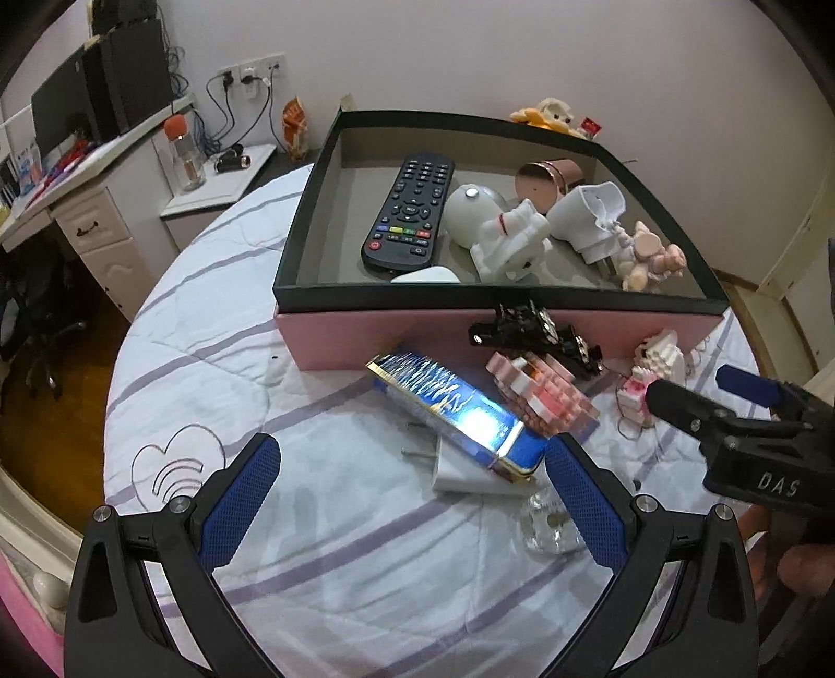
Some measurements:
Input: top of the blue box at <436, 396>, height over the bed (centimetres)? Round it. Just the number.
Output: 3
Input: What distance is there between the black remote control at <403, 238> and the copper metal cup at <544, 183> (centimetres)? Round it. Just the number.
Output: 13
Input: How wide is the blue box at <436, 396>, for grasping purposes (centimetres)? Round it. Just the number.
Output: 2
